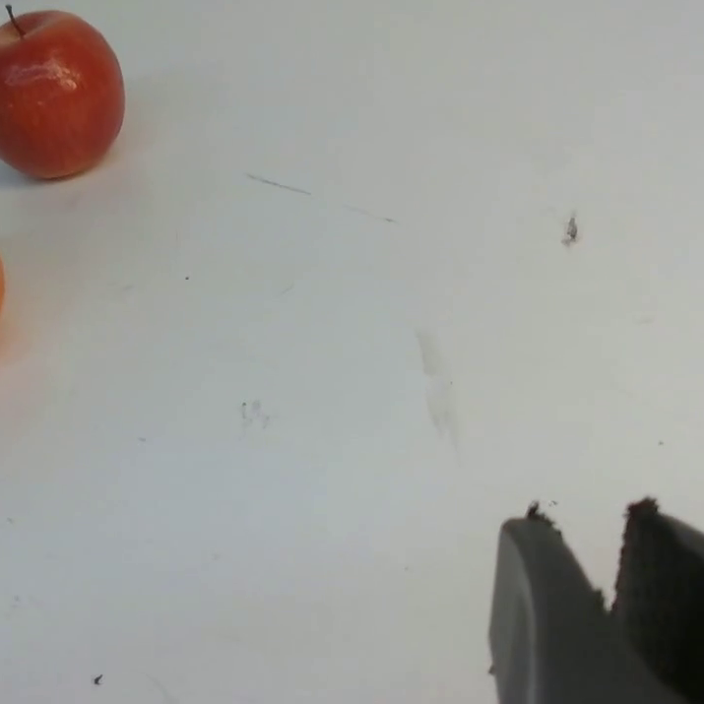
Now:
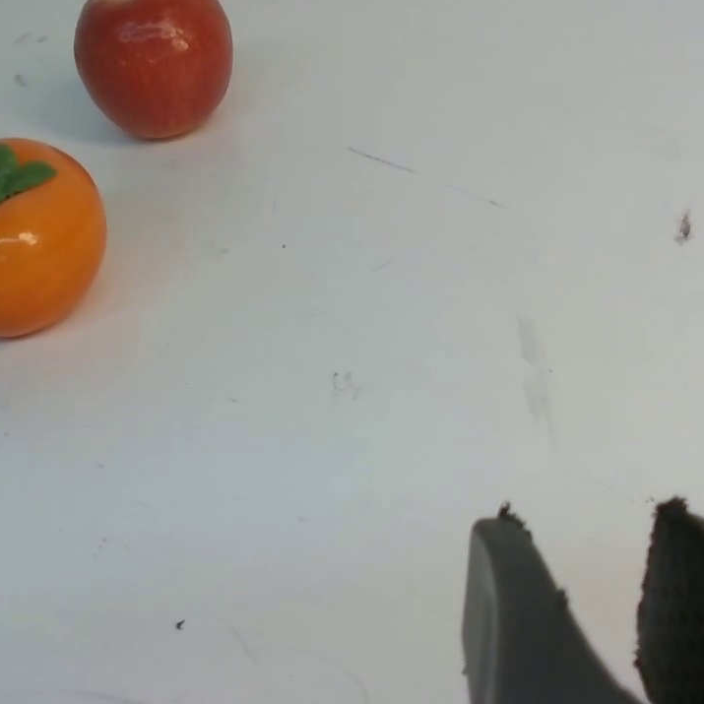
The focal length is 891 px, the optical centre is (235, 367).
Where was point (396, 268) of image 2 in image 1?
[298, 292]
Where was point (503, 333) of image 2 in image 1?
[404, 349]
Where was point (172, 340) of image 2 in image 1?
[79, 383]
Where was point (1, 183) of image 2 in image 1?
out of view
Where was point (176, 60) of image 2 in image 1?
[65, 100]
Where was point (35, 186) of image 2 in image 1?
out of view
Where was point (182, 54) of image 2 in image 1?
[71, 94]
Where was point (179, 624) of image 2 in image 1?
[98, 679]
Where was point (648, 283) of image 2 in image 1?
[539, 288]
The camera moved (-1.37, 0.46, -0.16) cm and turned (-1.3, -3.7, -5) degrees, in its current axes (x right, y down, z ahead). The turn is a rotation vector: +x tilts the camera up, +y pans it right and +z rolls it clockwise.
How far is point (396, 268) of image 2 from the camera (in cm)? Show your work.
Match in image 1: (298, 292)
Lens distortion: small
Without the rotation = (298, 292) rotated by (1.3, 3.7, 5) degrees = (364, 279)
Disparity in x = 364 - 396 = -32 px
Pixels from centre = 364 - 235 = 129 px
Depth = (focal length · move right - pixels from centre · move ahead) / disparity = (891 · (-1.37) - 129 · (-0.16)) / (-32) = (-1220.67 - (-20.64)) / (-32) = -1200.03 / (-32) = 37.5 cm
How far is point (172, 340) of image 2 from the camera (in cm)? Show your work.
Match in image 1: (79, 383)
Lens distortion: small
Without the rotation = (79, 383) rotated by (1.3, 3.7, 5) degrees = (138, 352)
Disparity in x = 138 - 172 = -34 px
Pixels from centre = 138 - 235 = -97 px
Depth = (focal length · move right - pixels from centre · move ahead) / disparity = (891 · (-1.37) - (-97) · (-0.16)) / (-34) = (-1220.67 - 15.52) / (-34) = -1236.19 / (-34) = 36.4 cm
